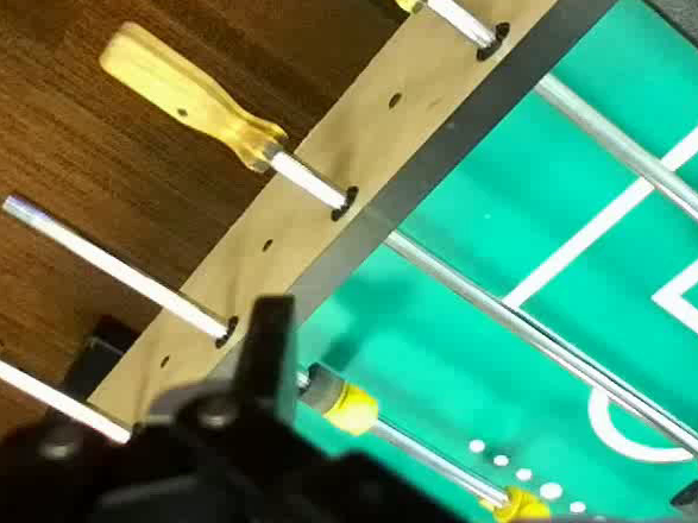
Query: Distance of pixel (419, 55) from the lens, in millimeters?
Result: Approximately 656 millimeters
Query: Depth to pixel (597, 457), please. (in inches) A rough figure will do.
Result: Approximately 33 inches
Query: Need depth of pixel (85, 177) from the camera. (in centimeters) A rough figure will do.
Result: Approximately 160 centimeters
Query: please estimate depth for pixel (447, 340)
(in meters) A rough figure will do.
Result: Approximately 0.77 meters
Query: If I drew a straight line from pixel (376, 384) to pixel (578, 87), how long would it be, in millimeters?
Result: Approximately 336 millimeters
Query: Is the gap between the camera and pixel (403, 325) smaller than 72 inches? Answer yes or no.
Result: Yes
